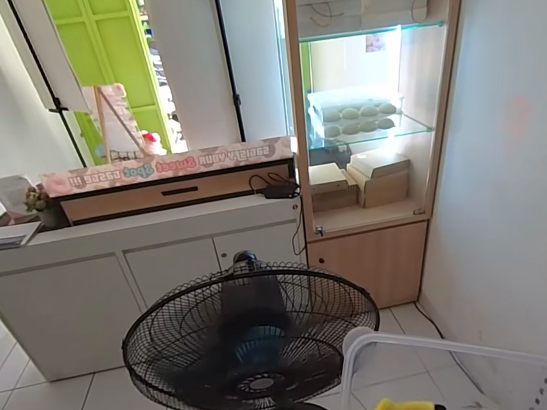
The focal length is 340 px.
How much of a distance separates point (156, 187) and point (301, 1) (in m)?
0.919

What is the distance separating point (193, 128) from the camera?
6.747 feet

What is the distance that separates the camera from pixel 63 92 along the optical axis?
241.0cm

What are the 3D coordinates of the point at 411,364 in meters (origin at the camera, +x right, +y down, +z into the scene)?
(0.638, 0.738, 1.540)

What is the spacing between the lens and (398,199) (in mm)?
1629

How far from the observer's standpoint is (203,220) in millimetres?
1484

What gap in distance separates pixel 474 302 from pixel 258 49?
1.545 meters

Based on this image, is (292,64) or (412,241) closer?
(292,64)

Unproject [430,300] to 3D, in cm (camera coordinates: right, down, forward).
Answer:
(82.2, 49.6, 173.6)

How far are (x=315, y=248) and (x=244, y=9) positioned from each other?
117.8 cm

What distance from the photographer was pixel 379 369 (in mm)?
1565

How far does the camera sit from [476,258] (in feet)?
4.454

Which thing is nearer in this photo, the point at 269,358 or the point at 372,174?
the point at 269,358

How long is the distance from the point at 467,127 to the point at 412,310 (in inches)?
41.35

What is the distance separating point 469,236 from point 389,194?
1.281ft

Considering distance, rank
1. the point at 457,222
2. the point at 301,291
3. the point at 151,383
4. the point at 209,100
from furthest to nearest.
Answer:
the point at 209,100
the point at 457,222
the point at 301,291
the point at 151,383

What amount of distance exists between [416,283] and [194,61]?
169.9cm

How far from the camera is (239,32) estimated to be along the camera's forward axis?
164.5 centimetres

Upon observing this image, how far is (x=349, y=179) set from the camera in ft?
5.665

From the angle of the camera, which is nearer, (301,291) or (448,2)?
(301,291)

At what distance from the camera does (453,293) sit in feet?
5.076

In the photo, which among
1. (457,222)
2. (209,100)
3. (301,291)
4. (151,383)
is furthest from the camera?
(209,100)

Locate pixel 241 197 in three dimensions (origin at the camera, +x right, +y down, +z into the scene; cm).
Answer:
(-13.8, -3.5, 150.0)
